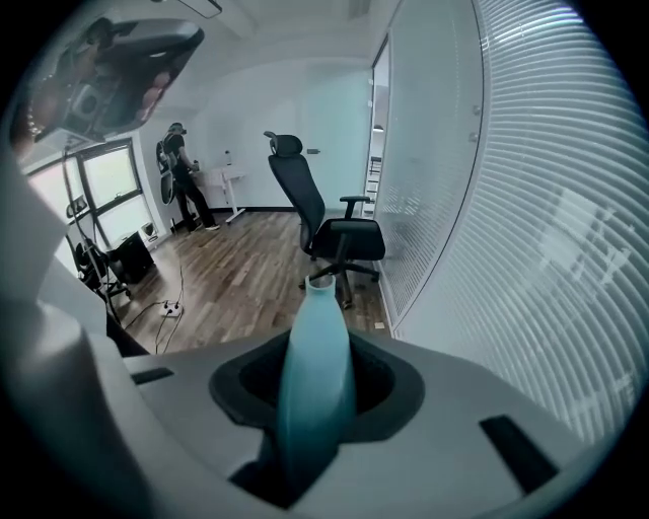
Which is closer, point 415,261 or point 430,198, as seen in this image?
point 430,198

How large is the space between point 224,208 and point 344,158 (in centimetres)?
254.0

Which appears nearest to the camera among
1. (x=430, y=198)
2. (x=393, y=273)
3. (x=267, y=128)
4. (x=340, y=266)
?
(x=430, y=198)

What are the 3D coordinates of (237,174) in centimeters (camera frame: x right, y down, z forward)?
(-143.9, -134.8, 217.9)

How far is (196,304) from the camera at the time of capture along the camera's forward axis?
104.1 cm

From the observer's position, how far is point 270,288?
127.3cm

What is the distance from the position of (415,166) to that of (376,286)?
979 mm

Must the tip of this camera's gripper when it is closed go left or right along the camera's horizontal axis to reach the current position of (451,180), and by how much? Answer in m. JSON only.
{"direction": "right", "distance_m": 0.526}

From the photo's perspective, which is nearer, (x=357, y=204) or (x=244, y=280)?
(x=244, y=280)

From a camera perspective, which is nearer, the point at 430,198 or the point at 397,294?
the point at 430,198

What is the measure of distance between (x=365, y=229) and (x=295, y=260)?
1.026m

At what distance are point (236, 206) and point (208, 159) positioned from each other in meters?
1.086

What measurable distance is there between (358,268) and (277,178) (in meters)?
0.933

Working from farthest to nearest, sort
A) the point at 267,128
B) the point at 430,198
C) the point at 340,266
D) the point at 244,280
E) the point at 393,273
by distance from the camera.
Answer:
the point at 267,128, the point at 244,280, the point at 340,266, the point at 393,273, the point at 430,198

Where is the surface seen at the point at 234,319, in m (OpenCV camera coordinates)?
(-0.661, 0.482, 0.988)

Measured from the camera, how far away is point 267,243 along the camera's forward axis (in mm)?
1873

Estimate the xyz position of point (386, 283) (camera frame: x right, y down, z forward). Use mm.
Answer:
(512, 229, 1170)

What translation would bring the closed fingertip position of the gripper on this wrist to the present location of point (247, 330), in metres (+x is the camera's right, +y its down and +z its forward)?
(-0.519, 0.474, 0.823)

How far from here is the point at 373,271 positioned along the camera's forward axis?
1296 millimetres

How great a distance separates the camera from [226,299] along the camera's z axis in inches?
44.54

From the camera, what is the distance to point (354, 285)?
4.297 feet

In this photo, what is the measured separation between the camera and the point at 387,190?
1228 mm

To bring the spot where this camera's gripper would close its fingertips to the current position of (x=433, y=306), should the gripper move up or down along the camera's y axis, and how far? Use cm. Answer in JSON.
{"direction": "down", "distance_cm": 17.5}

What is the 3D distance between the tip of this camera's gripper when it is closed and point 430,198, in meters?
0.825

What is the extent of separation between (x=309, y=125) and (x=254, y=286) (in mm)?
2366

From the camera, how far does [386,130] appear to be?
114.1 cm

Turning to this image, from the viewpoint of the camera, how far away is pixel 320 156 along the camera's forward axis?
2.157m
